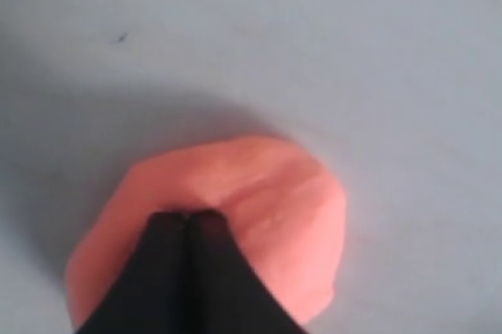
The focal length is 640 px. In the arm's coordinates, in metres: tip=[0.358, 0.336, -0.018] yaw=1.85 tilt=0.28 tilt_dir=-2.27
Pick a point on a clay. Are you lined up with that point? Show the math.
Clay: pixel (281, 200)
Where the gripper would land: (194, 253)
Error right in the picture ≈ 0.016 m
Error up in the picture ≈ 0.013 m
Picture right, in the arm's axes = (cos(yaw), sin(yaw)) = (cos(1.85), sin(1.85)) = (-0.276, 0.961)
Picture up, in the arm's axes = (-sin(yaw), cos(yaw)) = (-0.961, -0.276)
Move = error right * picture right + error up * picture up = 0.016 * (-0.276, 0.961) + 0.013 * (-0.961, -0.276) = (-0.017, 0.012) m
Target = tip + move = (0.358, 0.336) + (-0.017, 0.012) = (0.341, 0.348) m
Distance to move = sqrt((-0.017)^2 + 0.012^2) = 0.021 m
Lined up (within 0.02 m)? 0.021 >= 0.02, so no
